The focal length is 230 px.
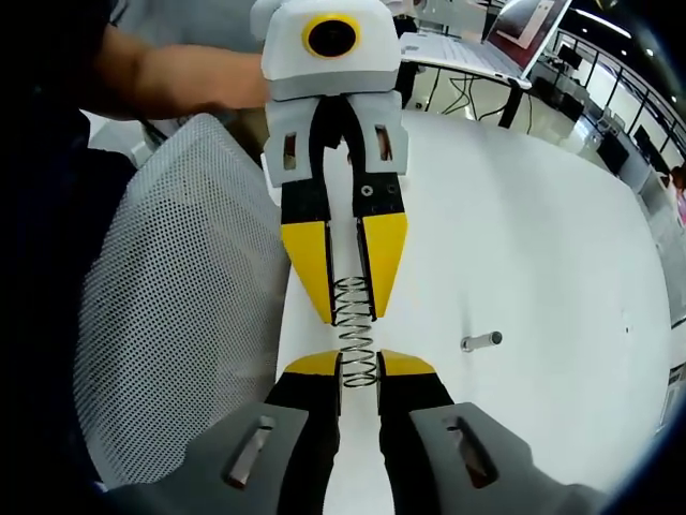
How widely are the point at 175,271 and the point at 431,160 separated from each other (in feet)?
1.208

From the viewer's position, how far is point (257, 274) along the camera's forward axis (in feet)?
0.781

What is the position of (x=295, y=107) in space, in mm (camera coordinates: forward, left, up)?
(112, 33, 86)

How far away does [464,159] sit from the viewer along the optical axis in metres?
0.329

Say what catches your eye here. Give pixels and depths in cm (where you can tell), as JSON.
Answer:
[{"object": "spring", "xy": [353, 333]}, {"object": "pin", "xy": [481, 341], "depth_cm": 16.0}]

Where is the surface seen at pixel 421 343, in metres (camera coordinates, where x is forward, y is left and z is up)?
(0.203, -0.069, -0.089)

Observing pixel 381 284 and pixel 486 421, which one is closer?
pixel 486 421

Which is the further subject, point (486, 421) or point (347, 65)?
point (347, 65)

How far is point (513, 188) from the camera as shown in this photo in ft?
0.977

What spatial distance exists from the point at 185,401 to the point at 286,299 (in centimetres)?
15.7

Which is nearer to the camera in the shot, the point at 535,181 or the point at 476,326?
the point at 476,326

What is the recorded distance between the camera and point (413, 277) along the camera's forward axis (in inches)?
9.31

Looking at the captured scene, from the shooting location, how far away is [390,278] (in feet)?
0.357

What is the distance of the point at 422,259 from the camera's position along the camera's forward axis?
246 millimetres

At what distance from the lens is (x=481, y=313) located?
0.212 m

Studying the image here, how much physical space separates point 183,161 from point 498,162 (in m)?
0.463

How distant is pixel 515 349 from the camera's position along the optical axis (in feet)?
0.616

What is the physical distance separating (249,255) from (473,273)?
0.826 ft
